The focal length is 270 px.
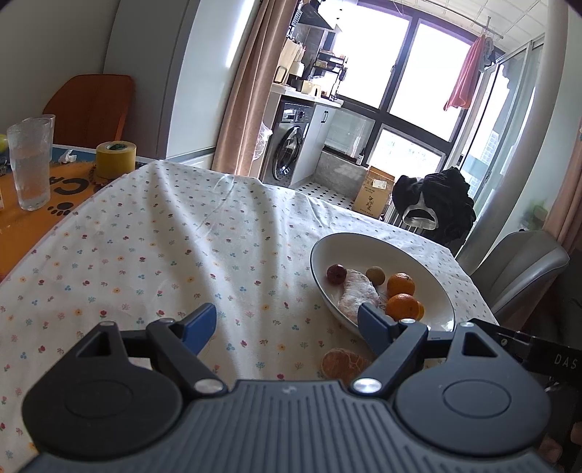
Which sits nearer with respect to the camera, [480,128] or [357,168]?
[480,128]

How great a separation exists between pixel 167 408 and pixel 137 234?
311mm

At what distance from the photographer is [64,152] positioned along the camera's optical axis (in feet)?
1.45

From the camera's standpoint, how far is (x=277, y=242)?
1.221ft

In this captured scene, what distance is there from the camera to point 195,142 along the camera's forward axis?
104.4 centimetres

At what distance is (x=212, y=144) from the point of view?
3.817 feet

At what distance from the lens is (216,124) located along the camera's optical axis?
3.638ft

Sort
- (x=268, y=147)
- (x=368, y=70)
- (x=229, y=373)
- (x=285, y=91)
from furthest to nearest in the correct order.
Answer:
(x=368, y=70), (x=268, y=147), (x=285, y=91), (x=229, y=373)

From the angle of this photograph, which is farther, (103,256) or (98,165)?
(98,165)

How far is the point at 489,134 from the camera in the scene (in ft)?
5.28

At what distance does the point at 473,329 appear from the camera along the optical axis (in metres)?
0.08

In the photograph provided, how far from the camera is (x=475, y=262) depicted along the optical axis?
1.18 metres

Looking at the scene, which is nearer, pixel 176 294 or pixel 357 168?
pixel 176 294

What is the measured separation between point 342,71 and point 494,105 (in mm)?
1553

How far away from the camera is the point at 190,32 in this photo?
2.190ft

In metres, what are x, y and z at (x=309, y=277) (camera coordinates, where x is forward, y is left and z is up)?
(0.345, -0.027, -0.044)

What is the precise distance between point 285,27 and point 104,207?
1221 mm

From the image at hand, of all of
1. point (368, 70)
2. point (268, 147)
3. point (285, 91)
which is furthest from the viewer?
point (368, 70)

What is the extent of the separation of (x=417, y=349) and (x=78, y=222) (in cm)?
37.9

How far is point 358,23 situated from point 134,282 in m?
3.19

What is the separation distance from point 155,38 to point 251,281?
39.82 inches

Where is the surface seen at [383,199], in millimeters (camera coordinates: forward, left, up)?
(2430, -909, 406)

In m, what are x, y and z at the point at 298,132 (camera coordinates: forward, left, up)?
(1.959, -0.084, 0.842)
